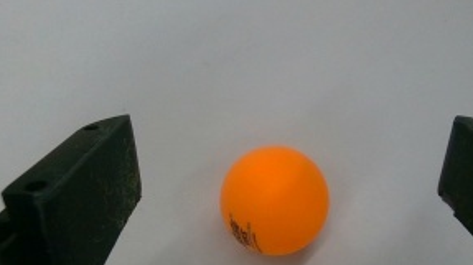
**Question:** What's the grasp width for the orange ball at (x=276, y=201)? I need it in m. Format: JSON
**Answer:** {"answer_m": 0.037}

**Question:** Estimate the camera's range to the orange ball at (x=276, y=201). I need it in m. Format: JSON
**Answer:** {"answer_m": 0.116}

